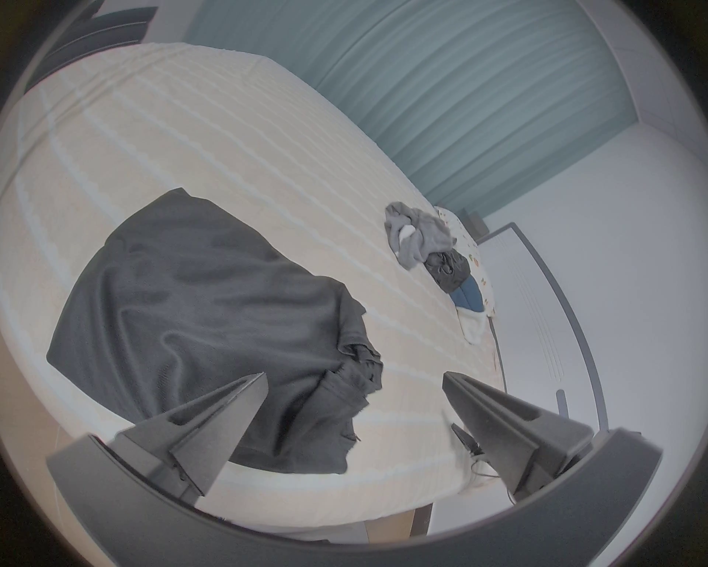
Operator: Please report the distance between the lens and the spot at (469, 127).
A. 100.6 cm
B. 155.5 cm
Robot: A. 100.6 cm
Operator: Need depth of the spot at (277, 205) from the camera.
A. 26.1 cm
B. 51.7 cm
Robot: A. 26.1 cm
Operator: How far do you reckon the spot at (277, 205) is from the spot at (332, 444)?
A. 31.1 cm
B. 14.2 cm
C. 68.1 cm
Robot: A. 31.1 cm
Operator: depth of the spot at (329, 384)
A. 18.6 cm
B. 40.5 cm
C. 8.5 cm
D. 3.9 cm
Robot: A. 18.6 cm
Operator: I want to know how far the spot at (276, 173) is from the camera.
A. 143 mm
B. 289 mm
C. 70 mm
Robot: B. 289 mm
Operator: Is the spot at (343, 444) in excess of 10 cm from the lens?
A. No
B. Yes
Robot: B. Yes
